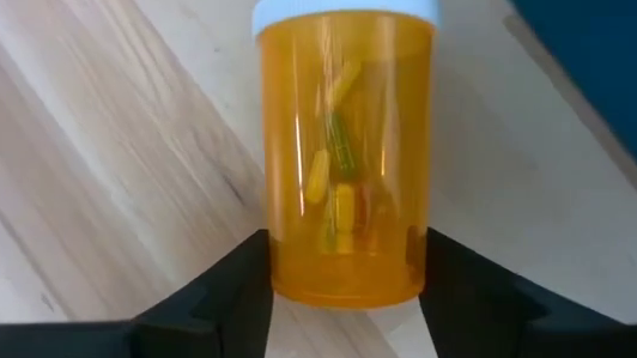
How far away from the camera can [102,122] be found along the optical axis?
0.125 m

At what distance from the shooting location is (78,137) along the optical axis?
0.125 metres

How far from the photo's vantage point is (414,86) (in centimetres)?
8.8

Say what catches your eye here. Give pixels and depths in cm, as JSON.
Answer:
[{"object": "amber medicine bottle", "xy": [345, 152], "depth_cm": 8.3}]

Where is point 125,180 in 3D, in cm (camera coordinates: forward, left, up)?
(12.4, 6.3, 0.0)

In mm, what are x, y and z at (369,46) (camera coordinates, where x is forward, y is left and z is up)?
(81, -11, 28)

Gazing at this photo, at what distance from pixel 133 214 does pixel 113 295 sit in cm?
2.7

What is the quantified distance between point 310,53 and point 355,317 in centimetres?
8.1

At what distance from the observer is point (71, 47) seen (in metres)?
0.125

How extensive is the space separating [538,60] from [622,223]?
2.19 inches

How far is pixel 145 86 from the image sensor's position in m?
0.125

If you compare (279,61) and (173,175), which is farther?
(173,175)

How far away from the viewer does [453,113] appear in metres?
0.122

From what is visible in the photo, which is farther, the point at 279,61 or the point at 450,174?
the point at 450,174

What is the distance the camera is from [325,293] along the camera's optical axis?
0.085 m

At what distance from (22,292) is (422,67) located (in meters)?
0.141

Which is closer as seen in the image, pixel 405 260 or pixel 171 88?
pixel 405 260

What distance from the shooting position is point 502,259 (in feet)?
0.394
